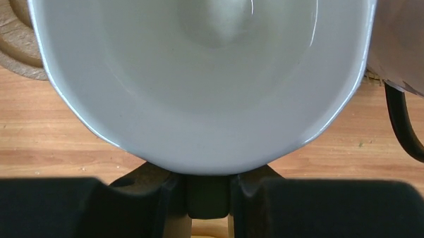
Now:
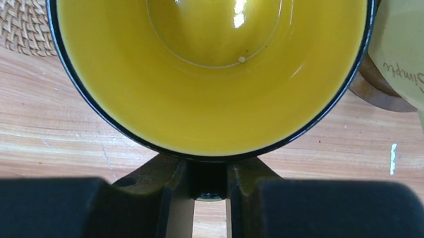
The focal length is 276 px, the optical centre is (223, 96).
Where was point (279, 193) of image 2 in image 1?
on the gripper
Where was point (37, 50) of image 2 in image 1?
out of view
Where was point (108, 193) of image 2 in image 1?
on the gripper
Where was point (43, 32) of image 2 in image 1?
out of view
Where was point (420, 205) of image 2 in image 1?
on the gripper
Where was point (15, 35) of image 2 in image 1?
out of view
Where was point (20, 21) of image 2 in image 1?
out of view
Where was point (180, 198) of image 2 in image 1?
on the gripper
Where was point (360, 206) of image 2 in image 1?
on the gripper
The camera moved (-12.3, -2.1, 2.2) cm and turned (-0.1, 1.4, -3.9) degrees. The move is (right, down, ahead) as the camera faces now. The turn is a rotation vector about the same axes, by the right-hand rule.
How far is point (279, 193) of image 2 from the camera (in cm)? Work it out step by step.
Same point in image 1: it moves with the camera, so can't triangulate
Estimated depth: about 3.3 cm
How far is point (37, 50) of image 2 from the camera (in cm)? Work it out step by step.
Same point in image 1: out of view, so can't triangulate
Estimated depth: about 16.6 cm
